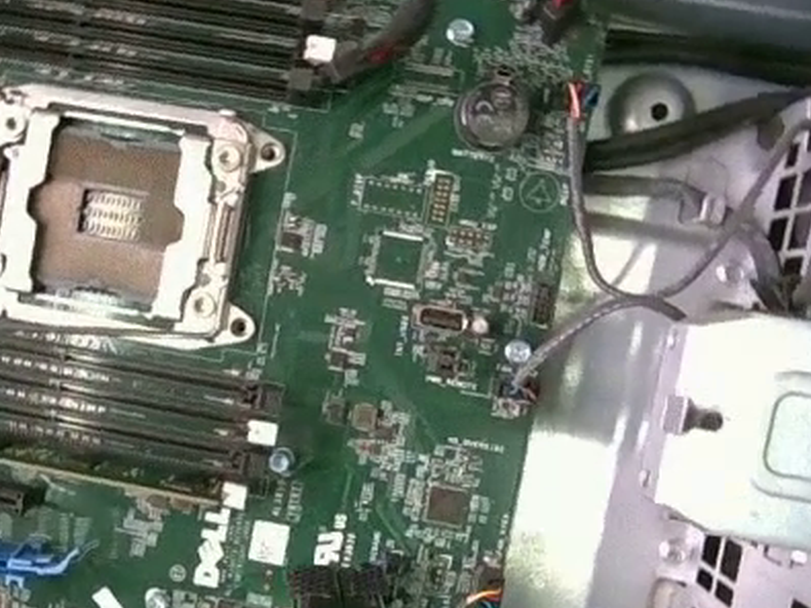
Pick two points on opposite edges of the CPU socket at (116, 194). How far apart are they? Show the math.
Real size ≈ 7.5 cm
Edges: (96, 331), (131, 99)
Apparent size = √((131 - 96)² + (331 - 99)²) = 235 px
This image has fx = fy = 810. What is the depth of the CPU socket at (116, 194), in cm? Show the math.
Depth = focal length · real size / apparent size = 810 · 7.5 / 235 = 25.9 cm
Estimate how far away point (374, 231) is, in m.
0.26
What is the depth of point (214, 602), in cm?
26.4
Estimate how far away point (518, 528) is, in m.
0.27
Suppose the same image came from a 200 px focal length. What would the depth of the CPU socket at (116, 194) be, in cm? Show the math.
Depth = focal length · real size / apparent size = 200 · 7.5 / 235 = 6.4 cm
